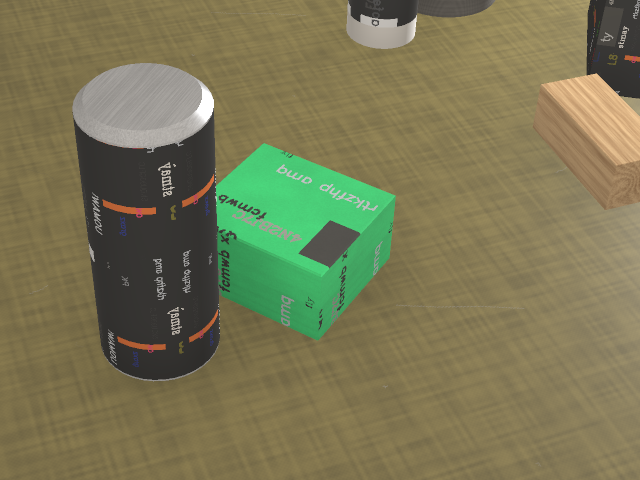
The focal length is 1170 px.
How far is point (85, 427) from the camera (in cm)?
49.1
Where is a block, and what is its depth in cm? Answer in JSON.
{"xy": [593, 136], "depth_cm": 61.2}
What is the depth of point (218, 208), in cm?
53.8
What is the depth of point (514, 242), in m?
0.591
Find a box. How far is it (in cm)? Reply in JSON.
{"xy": [298, 238], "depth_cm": 52.4}
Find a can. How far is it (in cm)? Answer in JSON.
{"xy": [151, 217], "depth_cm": 44.6}
